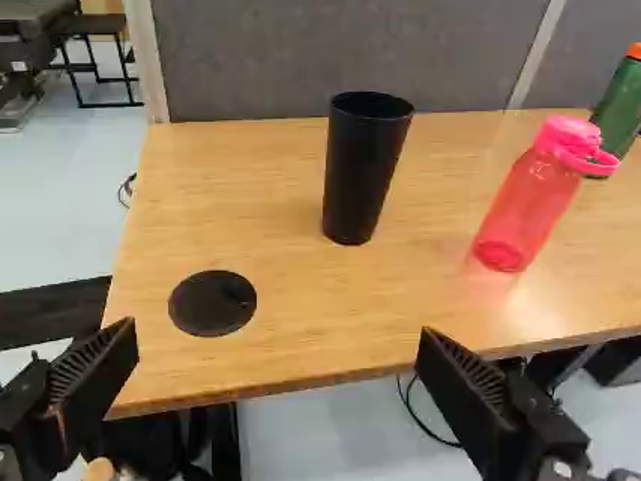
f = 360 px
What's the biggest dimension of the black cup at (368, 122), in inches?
7.0 inches
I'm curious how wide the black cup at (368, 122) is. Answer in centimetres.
7.2 centimetres
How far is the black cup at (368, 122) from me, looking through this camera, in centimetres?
34.5 centimetres
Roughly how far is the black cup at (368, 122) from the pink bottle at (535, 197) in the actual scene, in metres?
0.192 metres
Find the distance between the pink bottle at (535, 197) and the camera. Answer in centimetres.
36.7 centimetres
